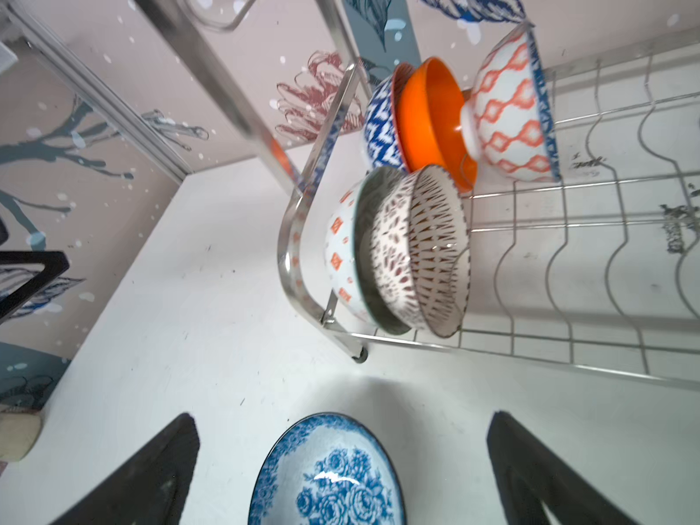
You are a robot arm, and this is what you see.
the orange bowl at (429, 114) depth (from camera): 8.8in
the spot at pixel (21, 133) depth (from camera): 20.3in
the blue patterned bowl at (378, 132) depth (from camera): 9.7in
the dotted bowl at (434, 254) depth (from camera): 10.3in
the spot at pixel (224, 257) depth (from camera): 19.1in
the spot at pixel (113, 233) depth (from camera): 25.2in
